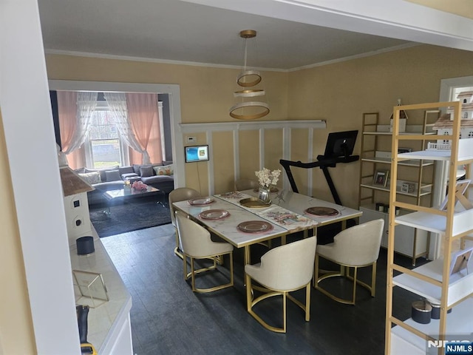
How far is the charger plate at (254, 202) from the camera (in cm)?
369.9
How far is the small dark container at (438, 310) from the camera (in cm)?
181.9
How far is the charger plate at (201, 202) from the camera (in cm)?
381.4
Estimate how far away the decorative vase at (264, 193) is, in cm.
367.2
